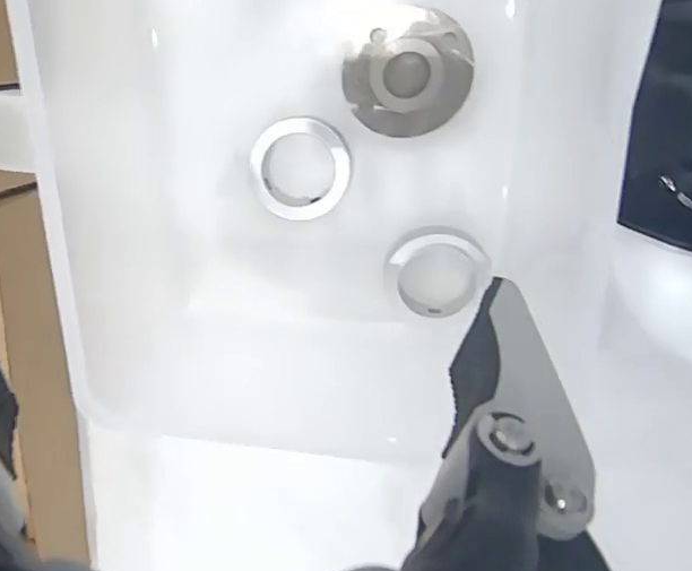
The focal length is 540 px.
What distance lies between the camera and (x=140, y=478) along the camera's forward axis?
0.36 metres

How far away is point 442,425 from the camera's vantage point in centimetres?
32.1

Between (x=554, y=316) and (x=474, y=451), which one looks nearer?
(x=474, y=451)

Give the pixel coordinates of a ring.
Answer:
(301, 171)

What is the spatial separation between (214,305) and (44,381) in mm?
114

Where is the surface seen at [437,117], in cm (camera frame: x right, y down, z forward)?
(4.0, -7.5, 25.3)

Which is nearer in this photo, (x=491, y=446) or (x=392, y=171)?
(x=491, y=446)

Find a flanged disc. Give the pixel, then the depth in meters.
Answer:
[409, 69], 0.252 meters

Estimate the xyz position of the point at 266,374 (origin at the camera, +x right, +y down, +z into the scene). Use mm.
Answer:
(-46, 53, 320)

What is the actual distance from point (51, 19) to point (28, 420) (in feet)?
0.72

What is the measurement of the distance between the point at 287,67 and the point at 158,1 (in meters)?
0.07

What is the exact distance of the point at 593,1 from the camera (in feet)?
0.79

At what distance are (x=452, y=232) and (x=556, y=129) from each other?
0.06 metres

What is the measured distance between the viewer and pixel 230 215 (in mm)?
286

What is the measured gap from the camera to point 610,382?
0.35m

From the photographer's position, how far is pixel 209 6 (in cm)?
24.8

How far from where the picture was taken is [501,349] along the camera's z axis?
10.7 cm

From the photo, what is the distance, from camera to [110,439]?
0.35 meters

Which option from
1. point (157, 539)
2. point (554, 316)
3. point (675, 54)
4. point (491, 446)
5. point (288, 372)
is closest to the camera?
point (491, 446)
